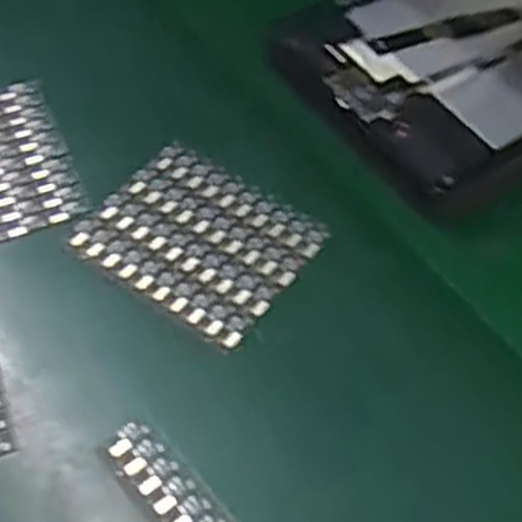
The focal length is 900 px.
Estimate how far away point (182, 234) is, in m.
0.440
